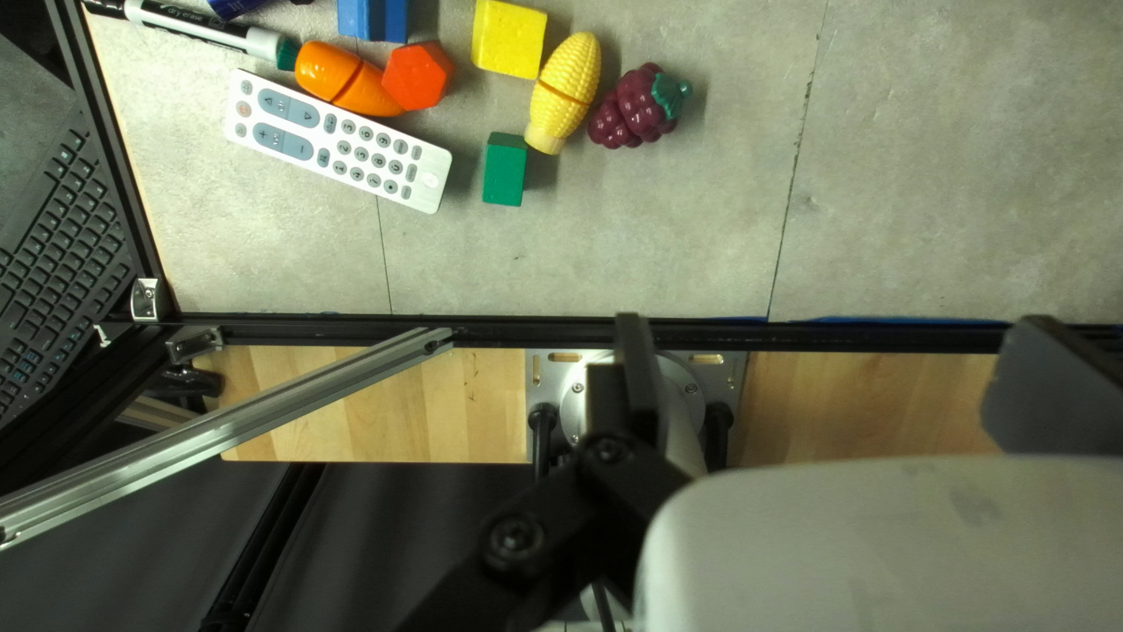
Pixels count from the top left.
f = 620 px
What is the position of the remote in inches, measured from the camera along the axes x right, y down, z forward?
(-7.1, -5.0, 16.4)

